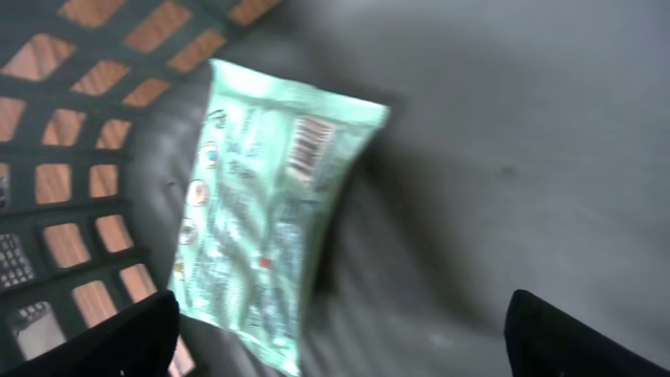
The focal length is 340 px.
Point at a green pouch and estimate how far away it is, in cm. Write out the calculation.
Location: (287, 134)
Edge pixels: (231, 331), (300, 83)
Size in pixels = sqrt((300 - 231)^2 + (331 - 83)^2) = 257 px
Real size: about 12.1 cm
Depth = focal length * real size / size in pixels = 340 * 12.1 / 257 = 16.0 cm
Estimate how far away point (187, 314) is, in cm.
16.6
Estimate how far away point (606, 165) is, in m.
0.14
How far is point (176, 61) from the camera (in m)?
0.16
